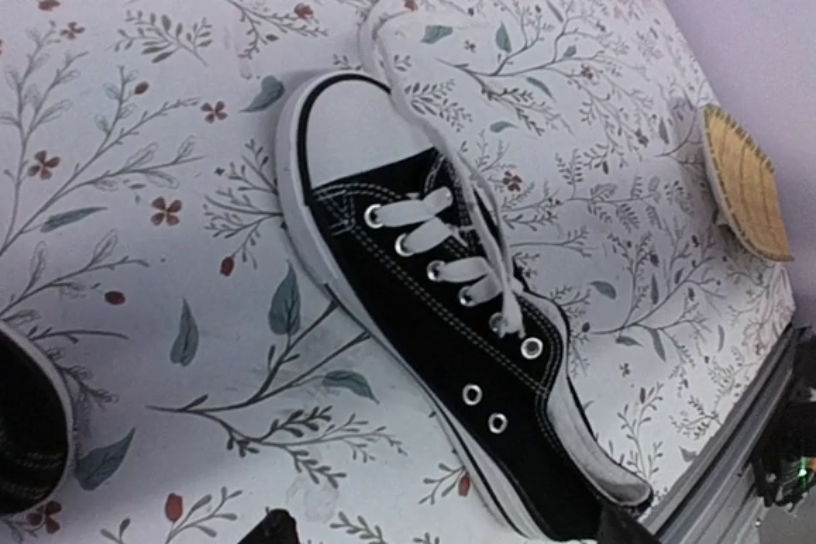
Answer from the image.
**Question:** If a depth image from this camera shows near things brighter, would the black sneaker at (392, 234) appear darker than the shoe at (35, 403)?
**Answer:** yes

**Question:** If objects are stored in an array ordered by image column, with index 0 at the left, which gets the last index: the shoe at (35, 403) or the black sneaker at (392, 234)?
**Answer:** the black sneaker

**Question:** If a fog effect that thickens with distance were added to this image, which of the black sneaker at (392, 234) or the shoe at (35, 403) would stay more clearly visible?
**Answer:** the shoe

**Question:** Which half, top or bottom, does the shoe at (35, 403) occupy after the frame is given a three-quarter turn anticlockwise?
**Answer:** top

